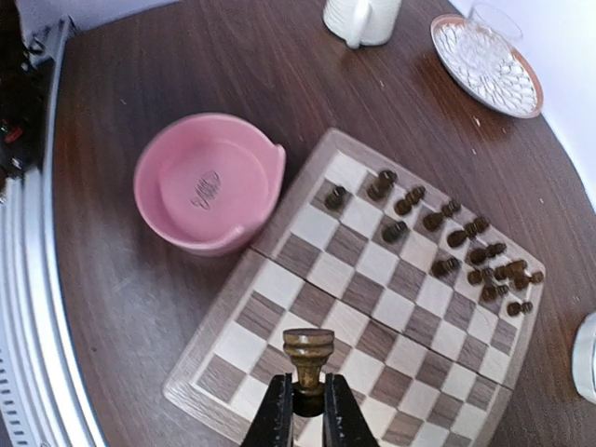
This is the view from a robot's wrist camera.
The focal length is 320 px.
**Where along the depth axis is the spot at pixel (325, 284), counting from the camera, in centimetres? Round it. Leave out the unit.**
25

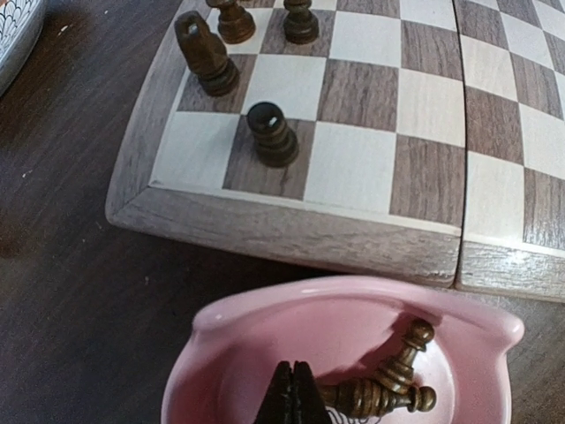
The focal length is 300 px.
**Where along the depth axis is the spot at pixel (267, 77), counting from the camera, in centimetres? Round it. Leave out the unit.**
11

